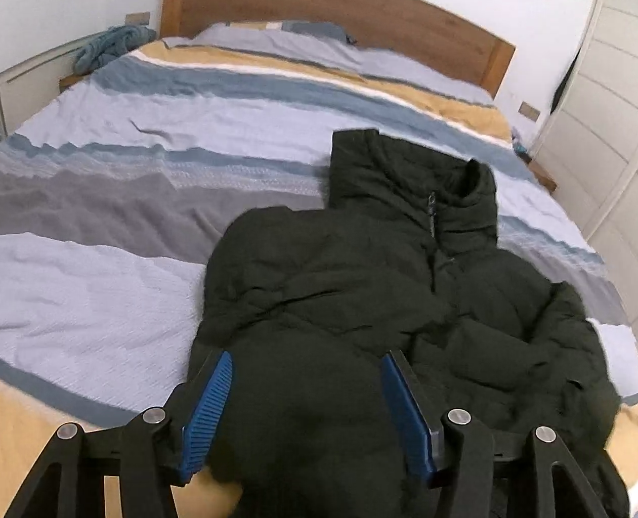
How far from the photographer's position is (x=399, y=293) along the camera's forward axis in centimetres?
23.9

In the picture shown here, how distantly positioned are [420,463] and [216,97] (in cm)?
81.5

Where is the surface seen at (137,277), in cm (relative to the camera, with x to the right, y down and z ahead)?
(-19.1, 1.8, 29.0)

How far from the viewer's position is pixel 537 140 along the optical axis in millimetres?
1539

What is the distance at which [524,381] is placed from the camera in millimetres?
194

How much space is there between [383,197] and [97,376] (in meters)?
0.386

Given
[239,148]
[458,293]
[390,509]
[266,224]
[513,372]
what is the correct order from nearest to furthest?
[390,509], [513,372], [266,224], [458,293], [239,148]

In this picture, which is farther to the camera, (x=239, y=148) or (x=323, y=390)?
(x=239, y=148)

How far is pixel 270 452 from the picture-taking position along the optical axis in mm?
157

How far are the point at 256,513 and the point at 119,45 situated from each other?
5.605ft

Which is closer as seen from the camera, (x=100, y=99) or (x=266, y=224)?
(x=266, y=224)

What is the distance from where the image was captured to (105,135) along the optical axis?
47.2 centimetres

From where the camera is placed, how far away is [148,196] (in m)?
0.378

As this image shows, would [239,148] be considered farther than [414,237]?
Yes

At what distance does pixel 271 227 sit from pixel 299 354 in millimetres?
115

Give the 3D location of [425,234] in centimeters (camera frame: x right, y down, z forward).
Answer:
(14.1, -3.3, 39.9)

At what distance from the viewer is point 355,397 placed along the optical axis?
0.182 metres

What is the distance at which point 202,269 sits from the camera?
322 millimetres

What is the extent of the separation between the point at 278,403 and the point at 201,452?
0.112 metres

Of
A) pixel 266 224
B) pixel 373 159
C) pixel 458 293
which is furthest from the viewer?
pixel 373 159

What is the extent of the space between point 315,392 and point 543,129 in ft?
7.044

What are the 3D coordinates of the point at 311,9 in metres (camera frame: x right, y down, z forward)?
(-0.019, -1.199, 1.146)

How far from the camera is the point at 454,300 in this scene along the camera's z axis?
1.111 feet
